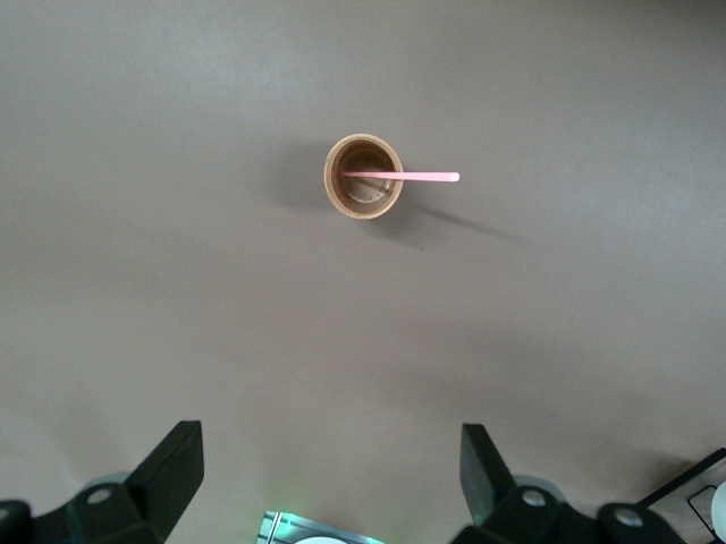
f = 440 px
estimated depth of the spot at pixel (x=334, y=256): 0.582 m.
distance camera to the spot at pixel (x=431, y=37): 0.521 m.
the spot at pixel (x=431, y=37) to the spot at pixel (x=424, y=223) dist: 0.223 m.
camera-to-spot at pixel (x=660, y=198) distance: 0.555 m.
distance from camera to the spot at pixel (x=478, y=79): 0.530 m.
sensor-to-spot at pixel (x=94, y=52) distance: 0.533 m.
